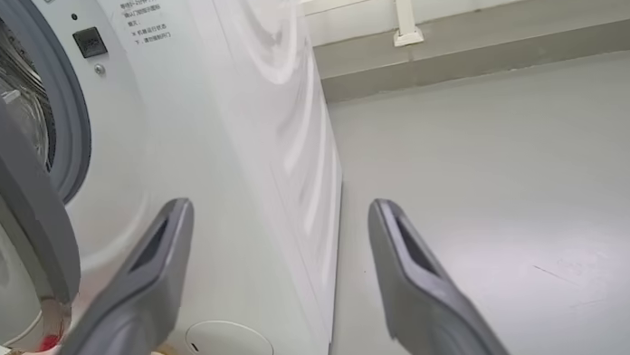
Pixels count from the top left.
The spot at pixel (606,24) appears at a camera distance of 105.9 centimeters.
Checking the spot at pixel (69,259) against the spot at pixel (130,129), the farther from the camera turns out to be the spot at pixel (130,129).
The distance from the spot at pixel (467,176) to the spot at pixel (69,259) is 71.1 centimeters.
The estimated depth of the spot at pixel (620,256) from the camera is 63.4 centimeters.
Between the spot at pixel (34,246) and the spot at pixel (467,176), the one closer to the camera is the spot at pixel (34,246).
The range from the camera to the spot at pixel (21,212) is 23.9 centimeters.
